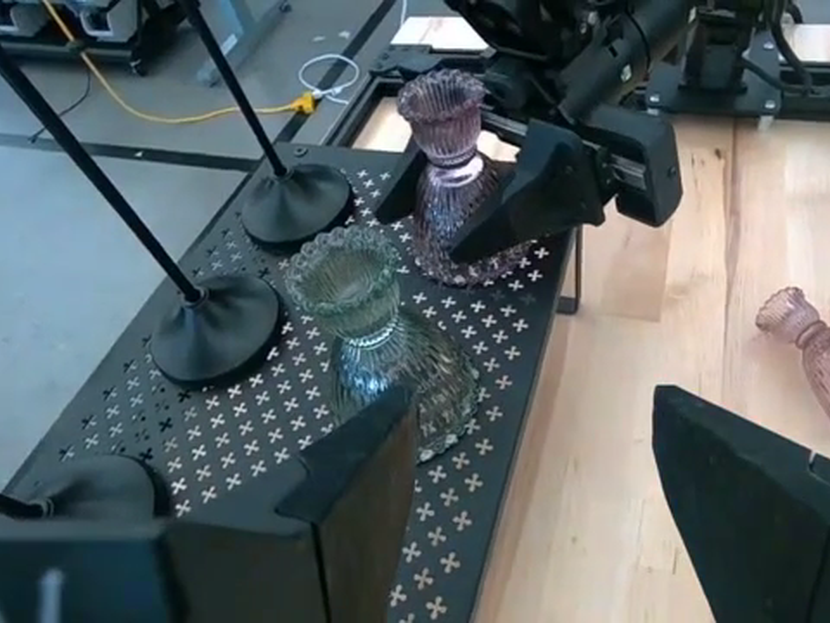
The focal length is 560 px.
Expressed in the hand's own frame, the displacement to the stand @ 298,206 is 12.1 centimetres to the left, 0.5 centimetres up and 22.8 centimetres forward.
